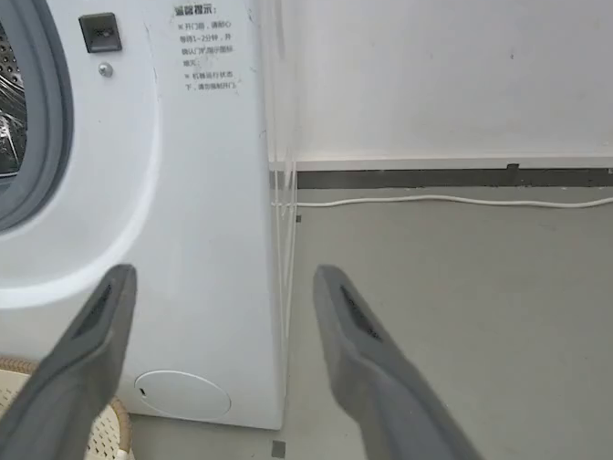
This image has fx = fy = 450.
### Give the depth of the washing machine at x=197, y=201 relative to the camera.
30.7 centimeters

